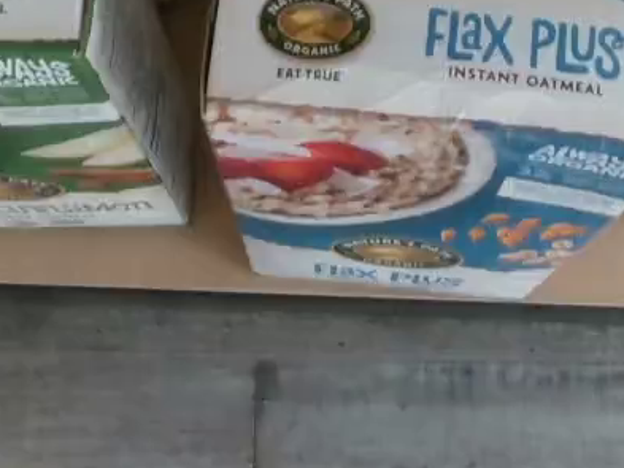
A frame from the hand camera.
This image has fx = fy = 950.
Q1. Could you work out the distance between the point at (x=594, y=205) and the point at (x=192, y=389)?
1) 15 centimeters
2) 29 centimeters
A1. 2

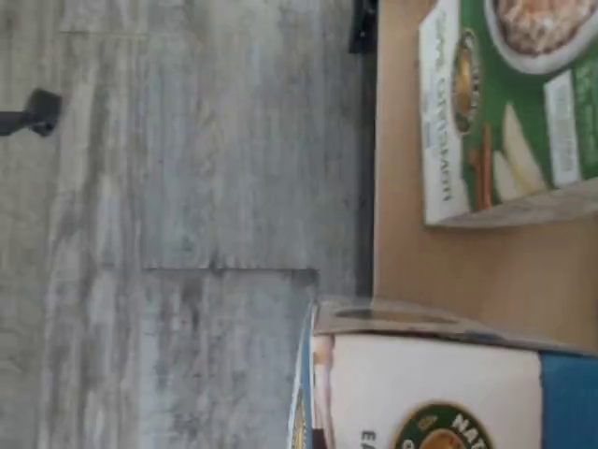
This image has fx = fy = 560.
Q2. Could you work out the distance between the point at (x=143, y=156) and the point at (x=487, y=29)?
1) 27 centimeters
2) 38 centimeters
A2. 1

